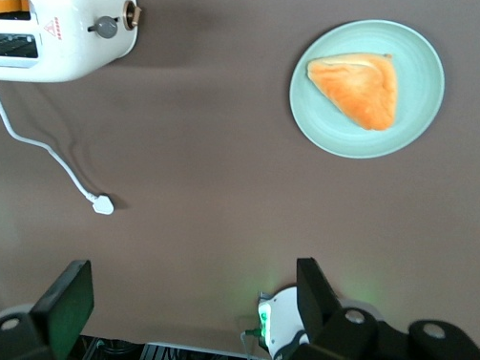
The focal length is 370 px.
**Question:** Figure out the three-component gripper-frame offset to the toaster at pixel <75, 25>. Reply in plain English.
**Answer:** You'd move 14.5 cm left, 13.5 cm up and 25.1 cm forward.

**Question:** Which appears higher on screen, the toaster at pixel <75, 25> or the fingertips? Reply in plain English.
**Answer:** The toaster at pixel <75, 25> is higher in the 2D image.

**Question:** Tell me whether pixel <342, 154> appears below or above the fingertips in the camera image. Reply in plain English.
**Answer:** In the camera image, pixel <342, 154> is above the fingertips.

